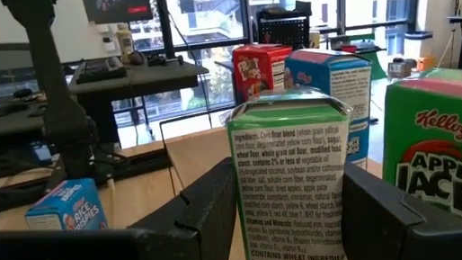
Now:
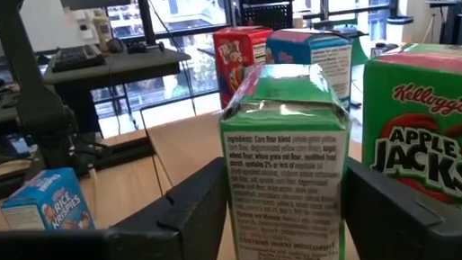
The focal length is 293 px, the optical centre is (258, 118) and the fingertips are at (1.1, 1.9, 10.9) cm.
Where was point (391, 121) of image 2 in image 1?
[413, 147]
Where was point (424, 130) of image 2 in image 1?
[448, 158]
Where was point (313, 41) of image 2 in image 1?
[332, 63]
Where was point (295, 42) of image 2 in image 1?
[314, 63]
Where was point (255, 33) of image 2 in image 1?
[274, 51]
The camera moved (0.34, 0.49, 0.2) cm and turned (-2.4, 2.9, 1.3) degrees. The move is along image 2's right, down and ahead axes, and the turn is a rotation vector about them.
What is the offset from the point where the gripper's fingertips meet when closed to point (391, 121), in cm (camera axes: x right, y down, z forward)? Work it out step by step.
In image 1: (413, 147)
Lens distortion: small, but the shift is too small to rely on once the turn is undone
Depth by eye ~ 15.5 cm
Right of the camera = (x - centre x) * depth / focal length = (391 - 258) * 15.5 / 293 = 7.0 cm
Down from the camera = (y - centre y) * depth / focal length = (121 - 118) * 15.5 / 293 = 0.2 cm
Offset = (right, down, depth) - fingertips = (7.0, 0.2, 15.5) - (1.1, 1.9, 10.9) = (5.9, -1.7, 4.6) cm
Between the fingers? no
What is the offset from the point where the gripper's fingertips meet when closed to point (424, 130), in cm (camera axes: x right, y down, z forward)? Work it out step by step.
In image 1: (448, 158)
Lens distortion: small, but the shift is too small to rely on once the turn is undone
Depth by eye ~ 14.0 cm
Right of the camera = (x - centre x) * depth / focal length = (424 - 258) * 14.0 / 293 = 7.9 cm
Down from the camera = (y - centre y) * depth / focal length = (130 - 118) * 14.0 / 293 = 0.6 cm
Offset = (right, down, depth) - fingertips = (7.9, 0.6, 14.0) - (1.1, 1.9, 10.9) = (6.8, -1.3, 3.1) cm
Between the fingers? no
